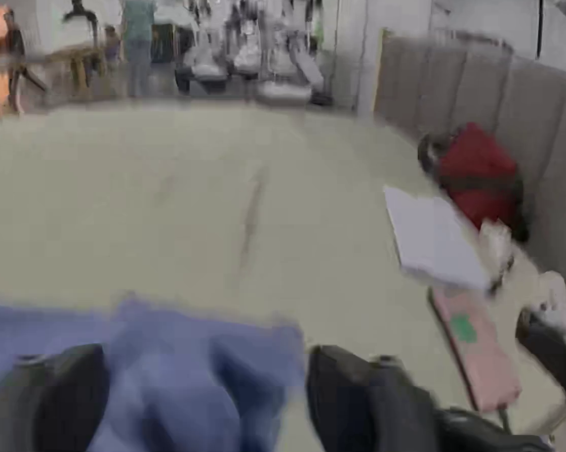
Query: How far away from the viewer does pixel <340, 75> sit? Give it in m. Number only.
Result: 3.497
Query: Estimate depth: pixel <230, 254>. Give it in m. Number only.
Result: 0.341
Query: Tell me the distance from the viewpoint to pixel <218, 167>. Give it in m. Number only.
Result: 0.532
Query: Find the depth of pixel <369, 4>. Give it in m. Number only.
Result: 2.548
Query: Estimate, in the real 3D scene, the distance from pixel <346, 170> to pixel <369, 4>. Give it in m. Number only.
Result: 3.156
